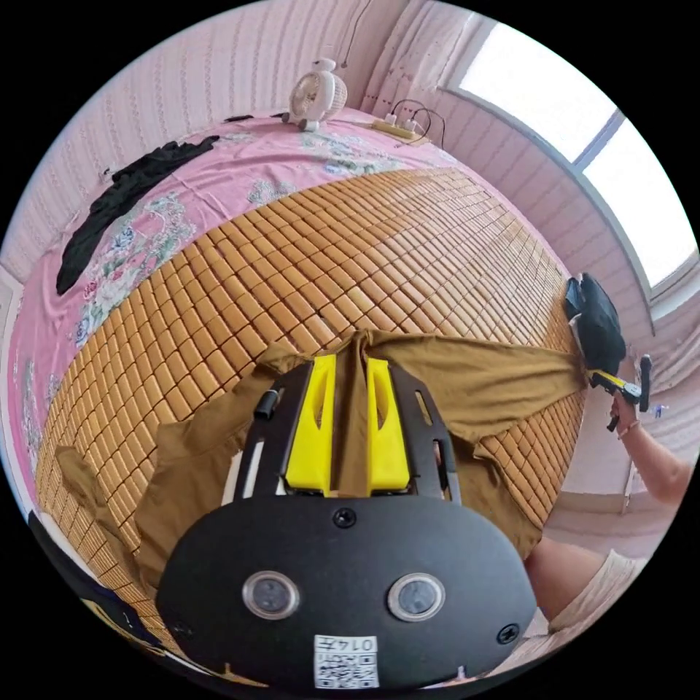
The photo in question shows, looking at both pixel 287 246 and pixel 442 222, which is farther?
pixel 442 222

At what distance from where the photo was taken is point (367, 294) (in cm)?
31.5

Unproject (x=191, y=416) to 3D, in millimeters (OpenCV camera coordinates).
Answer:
(-209, 78, 214)

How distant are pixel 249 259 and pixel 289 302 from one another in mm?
111

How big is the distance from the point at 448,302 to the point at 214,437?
16.74 inches

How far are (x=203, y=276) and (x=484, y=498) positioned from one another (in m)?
0.590

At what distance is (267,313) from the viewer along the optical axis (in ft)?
0.894

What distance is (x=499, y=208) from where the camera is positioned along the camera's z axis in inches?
22.75

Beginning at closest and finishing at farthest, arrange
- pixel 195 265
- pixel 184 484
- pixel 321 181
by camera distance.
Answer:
pixel 184 484 < pixel 195 265 < pixel 321 181

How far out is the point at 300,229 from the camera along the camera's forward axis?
0.327 meters

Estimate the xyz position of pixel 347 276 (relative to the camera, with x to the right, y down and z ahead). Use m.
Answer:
(-0.007, -0.129, 0.315)

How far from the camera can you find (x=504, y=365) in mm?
339

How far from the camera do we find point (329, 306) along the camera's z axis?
0.966 ft

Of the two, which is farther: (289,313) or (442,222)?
(442,222)

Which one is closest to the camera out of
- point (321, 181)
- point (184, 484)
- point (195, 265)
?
point (184, 484)

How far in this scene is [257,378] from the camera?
24.6 cm

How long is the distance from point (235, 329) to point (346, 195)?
379mm

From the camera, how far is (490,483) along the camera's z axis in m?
0.264

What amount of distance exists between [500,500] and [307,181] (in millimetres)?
778

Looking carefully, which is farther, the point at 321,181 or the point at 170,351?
the point at 321,181

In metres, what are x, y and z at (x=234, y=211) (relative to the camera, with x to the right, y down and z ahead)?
(-0.236, -0.293, 0.313)

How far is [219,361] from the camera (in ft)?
0.790

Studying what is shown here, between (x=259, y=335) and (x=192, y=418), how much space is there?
0.145 m
